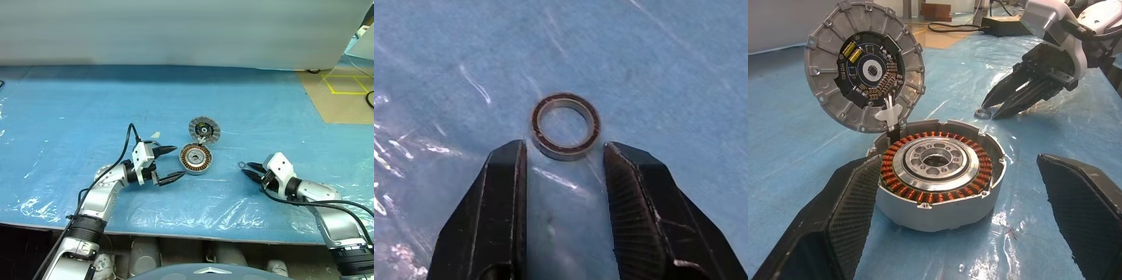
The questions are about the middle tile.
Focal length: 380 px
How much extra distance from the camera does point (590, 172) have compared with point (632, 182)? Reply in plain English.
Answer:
Roughly 1.1 inches farther from the camera.
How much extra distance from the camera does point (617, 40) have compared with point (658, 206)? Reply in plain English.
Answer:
Roughly 2.6 inches farther from the camera.
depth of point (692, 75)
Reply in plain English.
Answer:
I'd say 5.4 inches.
